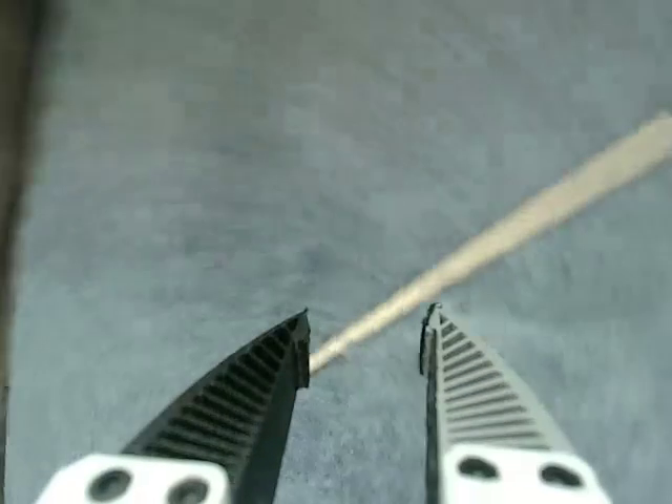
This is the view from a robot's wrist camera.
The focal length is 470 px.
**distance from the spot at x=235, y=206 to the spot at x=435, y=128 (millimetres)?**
109 millimetres

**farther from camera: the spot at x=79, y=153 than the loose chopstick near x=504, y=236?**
Yes

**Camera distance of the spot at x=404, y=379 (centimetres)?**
19.9 centimetres

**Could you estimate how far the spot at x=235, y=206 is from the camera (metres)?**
0.249 metres

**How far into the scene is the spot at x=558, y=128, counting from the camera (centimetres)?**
18.2 centimetres

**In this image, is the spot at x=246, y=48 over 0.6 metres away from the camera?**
No

